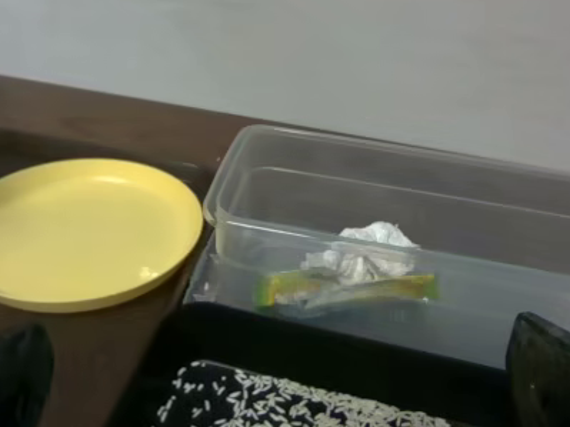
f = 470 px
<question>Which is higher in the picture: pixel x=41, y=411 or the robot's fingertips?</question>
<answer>The robot's fingertips.</answer>
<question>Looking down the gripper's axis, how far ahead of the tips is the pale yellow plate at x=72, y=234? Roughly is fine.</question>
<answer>Approx. 25 centimeters.</answer>
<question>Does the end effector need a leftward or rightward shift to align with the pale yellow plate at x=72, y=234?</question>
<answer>Left.</answer>
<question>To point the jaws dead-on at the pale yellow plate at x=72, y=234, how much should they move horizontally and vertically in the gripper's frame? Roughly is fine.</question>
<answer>Left by 16 centimeters and down by 11 centimeters.</answer>
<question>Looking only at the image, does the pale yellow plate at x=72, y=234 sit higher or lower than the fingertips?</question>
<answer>Higher.</answer>
